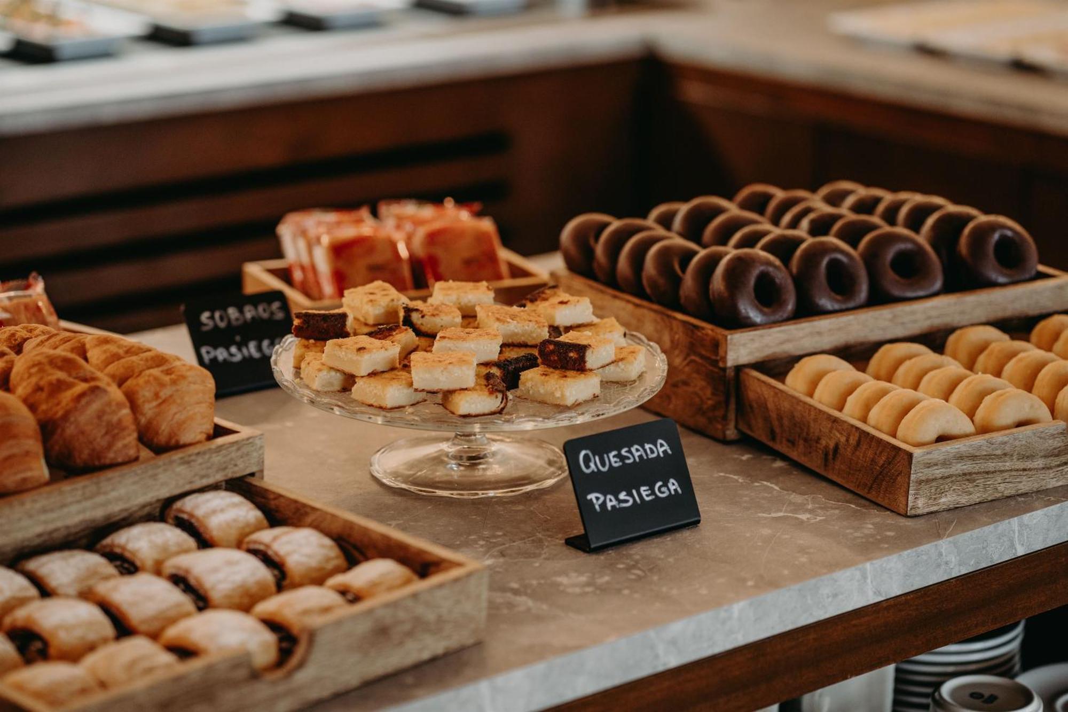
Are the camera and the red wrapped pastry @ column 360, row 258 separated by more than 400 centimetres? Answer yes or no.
No.
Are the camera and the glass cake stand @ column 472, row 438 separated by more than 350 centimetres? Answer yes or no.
No.
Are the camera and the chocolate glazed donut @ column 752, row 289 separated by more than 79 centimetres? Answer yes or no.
Yes.
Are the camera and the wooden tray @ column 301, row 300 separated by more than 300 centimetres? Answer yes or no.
No.
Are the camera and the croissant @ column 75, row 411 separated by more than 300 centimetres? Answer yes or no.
No.
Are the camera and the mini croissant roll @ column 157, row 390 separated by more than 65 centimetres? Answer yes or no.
Yes.
